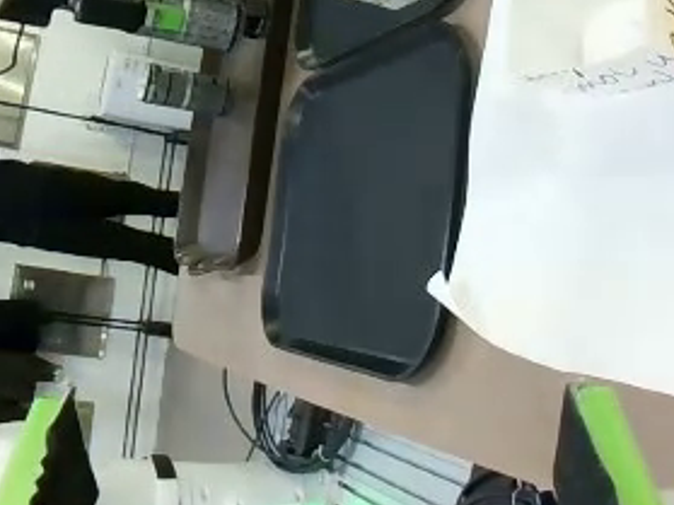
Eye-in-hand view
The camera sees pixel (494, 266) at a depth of 45.2 cm.
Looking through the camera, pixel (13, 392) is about 344.0 cm away.
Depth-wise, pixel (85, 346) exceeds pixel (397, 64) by 323.0 cm.
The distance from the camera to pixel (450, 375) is 53.7 cm.
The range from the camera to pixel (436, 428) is 54.5 cm.
